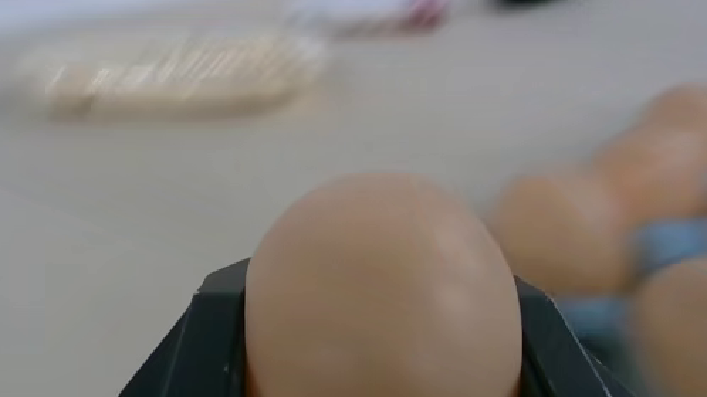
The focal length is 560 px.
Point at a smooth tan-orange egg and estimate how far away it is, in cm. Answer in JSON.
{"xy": [382, 308], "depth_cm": 6.3}
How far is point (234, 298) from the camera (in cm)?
7.4
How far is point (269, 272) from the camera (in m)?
0.071
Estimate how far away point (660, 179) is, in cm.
17.5
